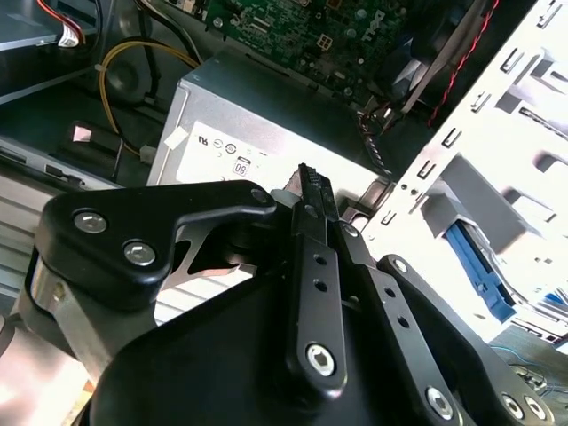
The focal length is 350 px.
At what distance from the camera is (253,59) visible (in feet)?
1.053

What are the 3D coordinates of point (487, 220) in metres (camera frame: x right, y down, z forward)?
(0.173, 0.008, 0.294)

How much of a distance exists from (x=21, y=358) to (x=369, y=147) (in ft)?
1.414

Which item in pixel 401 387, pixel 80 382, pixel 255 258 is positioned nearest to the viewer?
pixel 401 387

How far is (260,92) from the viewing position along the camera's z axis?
9.67 inches

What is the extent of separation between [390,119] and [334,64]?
8.0 centimetres

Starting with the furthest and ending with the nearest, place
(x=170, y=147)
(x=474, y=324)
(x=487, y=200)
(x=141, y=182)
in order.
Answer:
(x=474, y=324) → (x=487, y=200) → (x=141, y=182) → (x=170, y=147)

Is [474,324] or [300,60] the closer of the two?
[300,60]

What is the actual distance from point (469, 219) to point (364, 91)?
6.86 inches

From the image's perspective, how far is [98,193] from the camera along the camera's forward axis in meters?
0.082

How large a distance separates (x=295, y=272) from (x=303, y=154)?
0.139 metres

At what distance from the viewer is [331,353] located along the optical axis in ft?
0.209

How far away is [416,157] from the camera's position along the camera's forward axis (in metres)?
0.198

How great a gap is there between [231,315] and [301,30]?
291 mm

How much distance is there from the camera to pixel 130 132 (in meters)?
0.325

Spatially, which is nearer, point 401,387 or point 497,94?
point 401,387

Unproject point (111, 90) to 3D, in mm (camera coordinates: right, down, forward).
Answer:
(-168, -117, 341)

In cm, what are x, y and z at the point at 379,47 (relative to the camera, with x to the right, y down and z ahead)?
(8.4, -14.3, 30.5)

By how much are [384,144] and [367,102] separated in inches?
3.23

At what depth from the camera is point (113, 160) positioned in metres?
0.224

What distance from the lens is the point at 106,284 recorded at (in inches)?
2.62

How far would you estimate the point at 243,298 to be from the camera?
7.9cm

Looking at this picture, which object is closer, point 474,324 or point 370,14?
point 370,14
